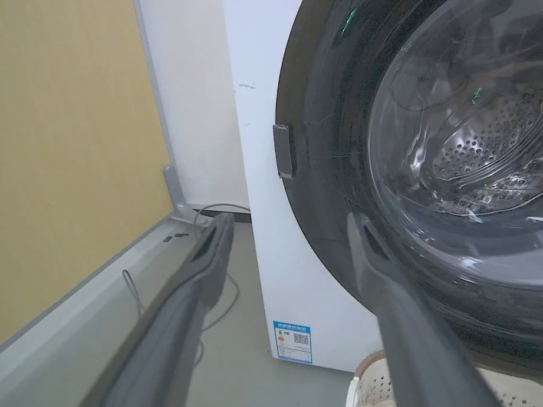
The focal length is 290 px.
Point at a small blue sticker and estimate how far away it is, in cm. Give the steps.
Location: (292, 341)
Edges: (276, 342), (311, 342)
Span in the image = 311 - 276 = 35 px
True span ≈ 6.9 cm
Depth = focal length · true span / span in the image = 290 · 6.9 / 35 = 57.2 cm
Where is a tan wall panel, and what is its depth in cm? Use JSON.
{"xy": [39, 147], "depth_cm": 61.6}
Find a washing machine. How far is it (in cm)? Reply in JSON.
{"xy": [275, 265], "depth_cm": 45.2}
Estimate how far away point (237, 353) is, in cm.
63.2
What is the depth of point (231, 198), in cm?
109.3
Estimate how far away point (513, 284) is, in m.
0.358
